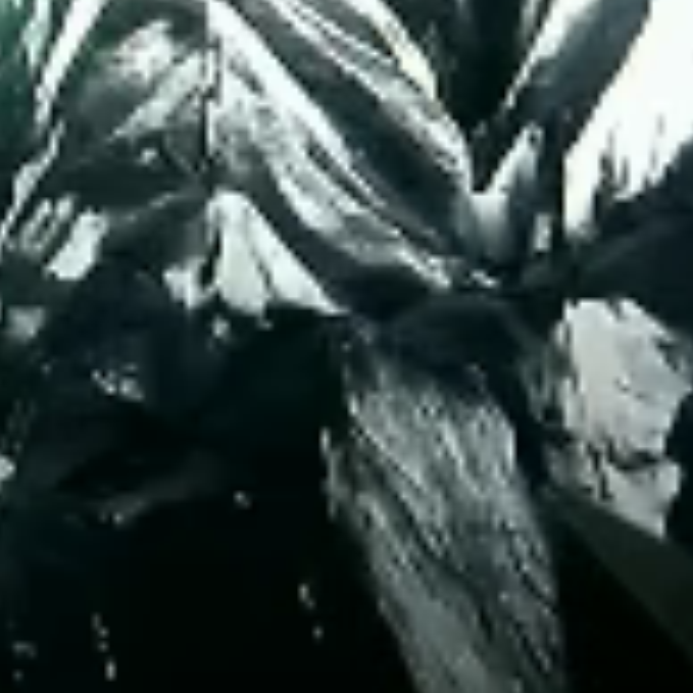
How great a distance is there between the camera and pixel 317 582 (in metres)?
0.337

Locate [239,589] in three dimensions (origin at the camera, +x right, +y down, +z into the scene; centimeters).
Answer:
(-2.2, 5.0, 33.7)

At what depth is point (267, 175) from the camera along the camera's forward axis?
11.85 inches

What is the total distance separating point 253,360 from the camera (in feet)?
1.038

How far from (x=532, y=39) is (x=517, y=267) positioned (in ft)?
0.141

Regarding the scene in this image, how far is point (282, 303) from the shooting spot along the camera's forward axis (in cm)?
31.2

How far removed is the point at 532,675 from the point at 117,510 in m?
0.092

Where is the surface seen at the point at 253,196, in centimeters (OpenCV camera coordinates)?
(-1.7, -2.8, 30.3)

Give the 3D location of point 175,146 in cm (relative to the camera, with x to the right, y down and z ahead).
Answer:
(-3.1, -3.7, 29.8)

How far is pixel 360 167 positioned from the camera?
0.988 ft

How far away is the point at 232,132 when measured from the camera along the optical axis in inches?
11.72

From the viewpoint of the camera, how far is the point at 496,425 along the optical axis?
323 millimetres

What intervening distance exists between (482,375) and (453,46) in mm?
64

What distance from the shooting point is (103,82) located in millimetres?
293

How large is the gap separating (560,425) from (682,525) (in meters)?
0.033

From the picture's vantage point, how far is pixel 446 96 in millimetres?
296

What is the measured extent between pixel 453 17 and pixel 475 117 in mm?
19

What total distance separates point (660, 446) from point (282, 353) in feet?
0.246
